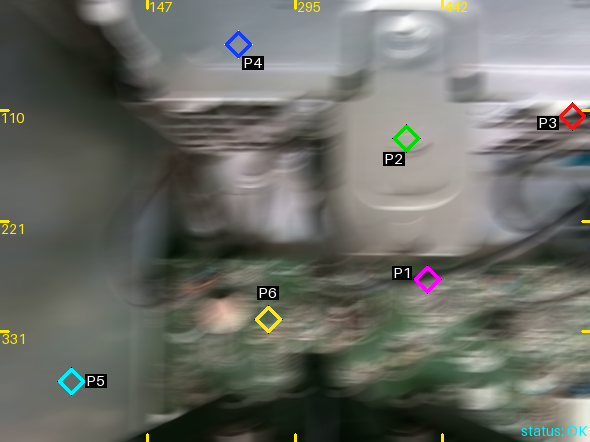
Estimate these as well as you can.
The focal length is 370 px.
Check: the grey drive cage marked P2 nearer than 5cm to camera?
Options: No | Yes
No
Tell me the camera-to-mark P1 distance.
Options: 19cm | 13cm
19cm
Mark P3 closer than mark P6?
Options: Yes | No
Yes
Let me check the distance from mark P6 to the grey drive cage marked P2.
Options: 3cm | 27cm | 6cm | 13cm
13cm
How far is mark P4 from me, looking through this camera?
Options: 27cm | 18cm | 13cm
13cm
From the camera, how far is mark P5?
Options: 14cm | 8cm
14cm
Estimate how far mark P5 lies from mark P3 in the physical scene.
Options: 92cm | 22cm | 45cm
22cm
